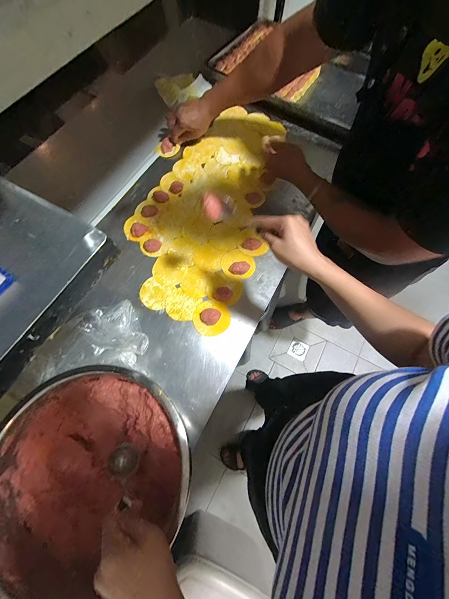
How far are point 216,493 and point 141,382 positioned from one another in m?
1.034

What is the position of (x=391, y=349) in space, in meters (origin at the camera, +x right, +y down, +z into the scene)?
(0.250, 0.075, 0.361)

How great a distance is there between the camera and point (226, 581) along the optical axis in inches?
26.37

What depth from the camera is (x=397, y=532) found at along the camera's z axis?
0.144 m

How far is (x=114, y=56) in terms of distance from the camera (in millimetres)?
694

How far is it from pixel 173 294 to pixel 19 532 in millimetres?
439

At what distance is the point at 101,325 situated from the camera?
487mm

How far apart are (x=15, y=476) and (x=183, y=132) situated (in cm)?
81.6

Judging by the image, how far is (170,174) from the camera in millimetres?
673

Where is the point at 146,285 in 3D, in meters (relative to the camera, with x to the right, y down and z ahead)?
(-0.181, -0.033, 0.562)

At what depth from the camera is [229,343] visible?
52.6 cm

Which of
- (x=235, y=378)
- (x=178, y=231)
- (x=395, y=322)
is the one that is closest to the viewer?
(x=395, y=322)

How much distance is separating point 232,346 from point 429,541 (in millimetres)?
404

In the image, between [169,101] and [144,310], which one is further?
[169,101]

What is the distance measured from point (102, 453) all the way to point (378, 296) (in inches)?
20.02

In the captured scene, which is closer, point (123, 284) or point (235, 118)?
point (123, 284)

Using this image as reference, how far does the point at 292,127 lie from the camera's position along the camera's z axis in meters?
0.766

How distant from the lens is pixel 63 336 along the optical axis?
0.486 meters

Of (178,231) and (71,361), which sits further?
(178,231)

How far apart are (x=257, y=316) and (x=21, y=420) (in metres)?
0.452

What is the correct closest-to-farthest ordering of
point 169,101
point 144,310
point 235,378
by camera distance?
point 144,310
point 169,101
point 235,378

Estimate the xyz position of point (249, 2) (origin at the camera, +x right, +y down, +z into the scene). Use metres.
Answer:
(0.086, -1.010, 0.824)

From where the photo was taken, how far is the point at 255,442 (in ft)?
3.701
